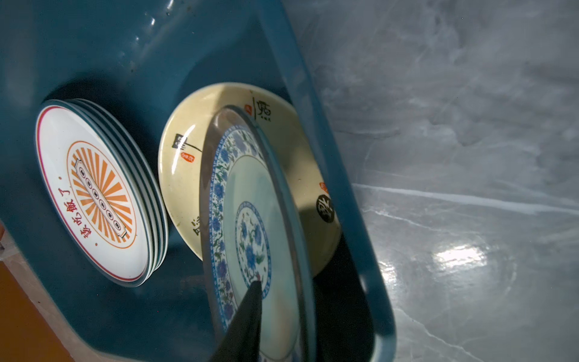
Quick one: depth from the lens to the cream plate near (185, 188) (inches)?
6.8 in
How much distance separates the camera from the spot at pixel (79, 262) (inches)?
9.9 in
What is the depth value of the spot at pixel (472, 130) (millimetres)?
107 mm
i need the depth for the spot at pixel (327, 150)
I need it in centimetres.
6.4 cm
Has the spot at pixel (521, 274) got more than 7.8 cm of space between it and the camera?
Yes
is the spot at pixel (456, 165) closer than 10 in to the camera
Yes
